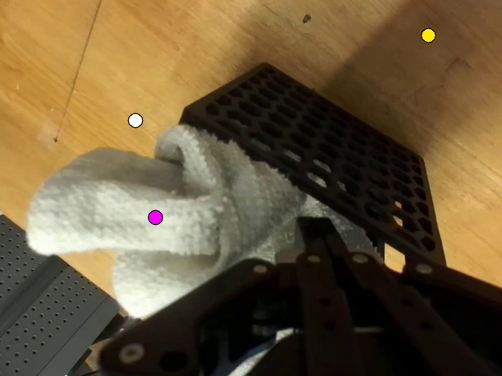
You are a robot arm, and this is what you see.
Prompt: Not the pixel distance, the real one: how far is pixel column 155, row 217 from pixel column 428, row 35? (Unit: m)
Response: 0.212

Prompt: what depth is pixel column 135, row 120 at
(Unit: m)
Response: 0.341

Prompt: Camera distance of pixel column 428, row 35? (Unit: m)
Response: 0.245

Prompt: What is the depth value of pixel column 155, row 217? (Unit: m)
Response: 0.134

